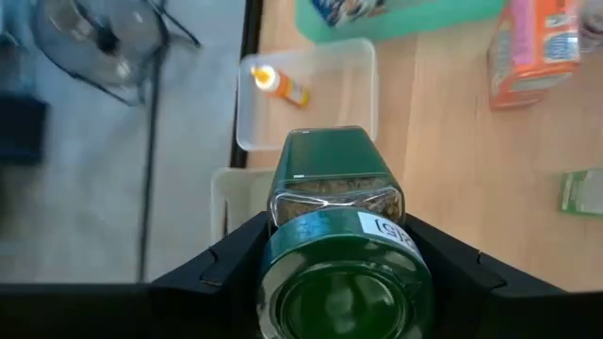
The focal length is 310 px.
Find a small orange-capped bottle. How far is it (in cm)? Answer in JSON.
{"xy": [273, 81], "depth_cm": 36.3}
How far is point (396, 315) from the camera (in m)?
0.071
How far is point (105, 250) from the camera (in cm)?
193.3
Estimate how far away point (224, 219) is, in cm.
43.0
